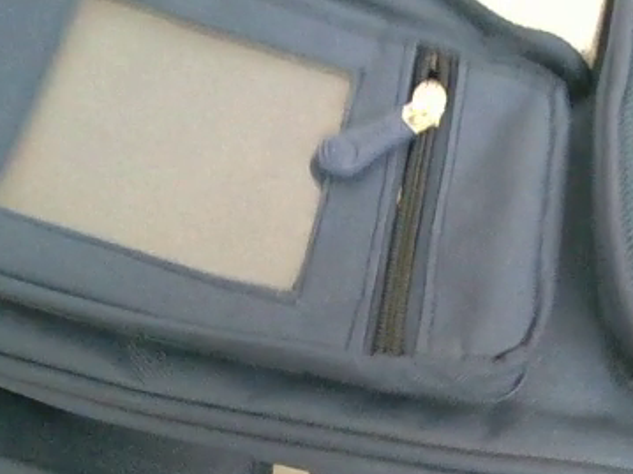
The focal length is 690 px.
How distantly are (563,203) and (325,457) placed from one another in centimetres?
9.9

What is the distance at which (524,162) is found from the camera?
0.199m

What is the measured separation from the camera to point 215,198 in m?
0.192

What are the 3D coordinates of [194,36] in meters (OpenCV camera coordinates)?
(-0.036, -0.060, 0.218)

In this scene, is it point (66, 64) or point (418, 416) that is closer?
point (418, 416)

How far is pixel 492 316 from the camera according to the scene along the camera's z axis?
175 mm

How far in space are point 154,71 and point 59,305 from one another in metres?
0.078

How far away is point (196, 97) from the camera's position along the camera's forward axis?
208 mm

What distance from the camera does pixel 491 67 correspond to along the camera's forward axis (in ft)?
0.727

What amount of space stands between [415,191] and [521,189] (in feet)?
0.100

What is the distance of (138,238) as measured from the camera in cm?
18.2

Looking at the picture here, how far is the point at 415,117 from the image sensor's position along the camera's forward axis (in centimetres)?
20.8

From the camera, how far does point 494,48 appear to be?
8.97 inches

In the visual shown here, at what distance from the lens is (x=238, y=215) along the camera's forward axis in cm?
19.0

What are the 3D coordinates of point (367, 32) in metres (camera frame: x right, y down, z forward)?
(0.017, -0.065, 0.226)

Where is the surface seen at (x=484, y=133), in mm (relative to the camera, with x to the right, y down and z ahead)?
(51, -31, 206)

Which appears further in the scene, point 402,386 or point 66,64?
point 66,64

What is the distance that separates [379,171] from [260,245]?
0.139 ft

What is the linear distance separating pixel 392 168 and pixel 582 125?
0.210 feet
